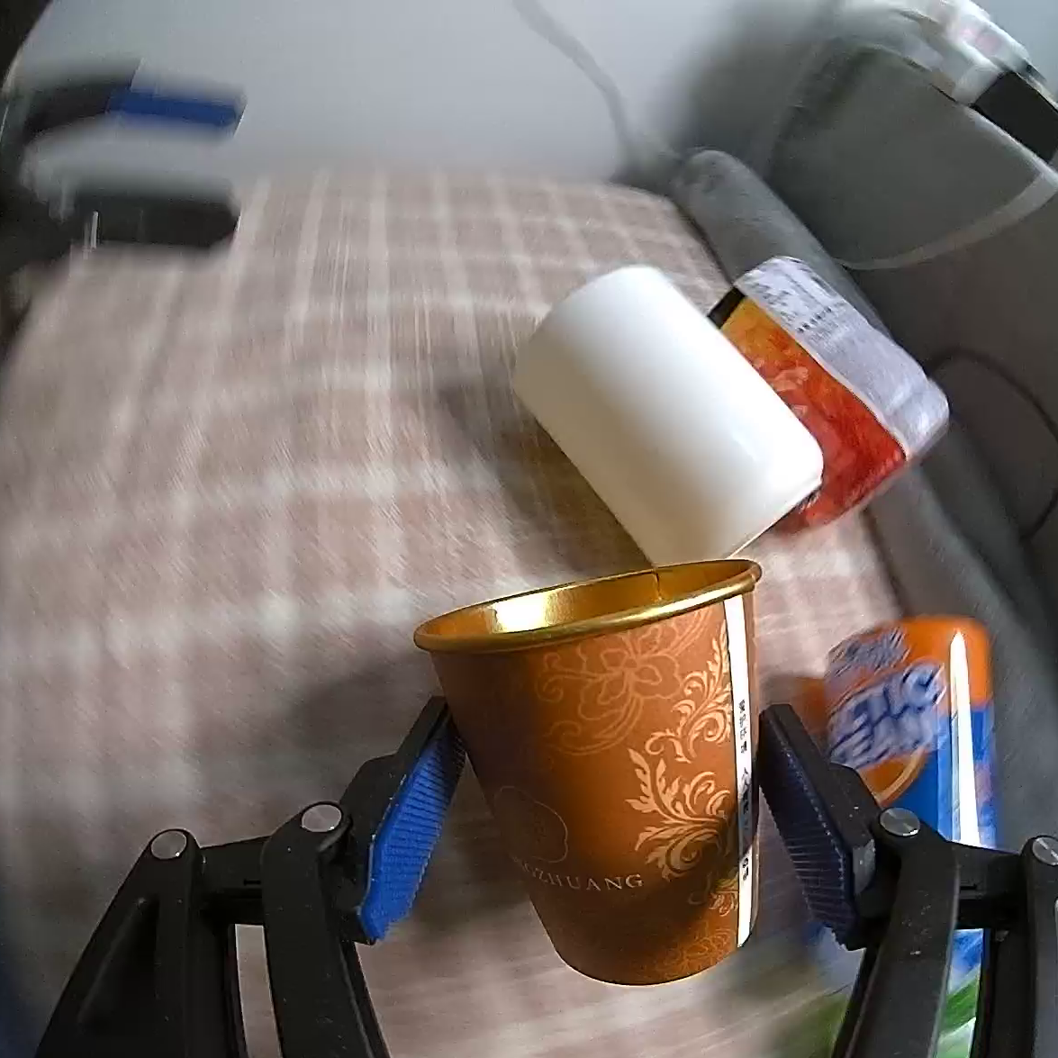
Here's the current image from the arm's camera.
With only the camera's flash lighting them and equally reflective surfaces, which should I tell someone will look brighter, the brown cup @ x=602, y=700 or the white cup @ x=637, y=388? the brown cup
If this image were a map with north pointing up, which of the brown cup @ x=602, y=700 or the white cup @ x=637, y=388 would lie further north? the white cup
Suppose a radar at the camera lens pinged once. Would the echo off the brown cup @ x=602, y=700 arrive before the echo off the white cup @ x=637, y=388? yes
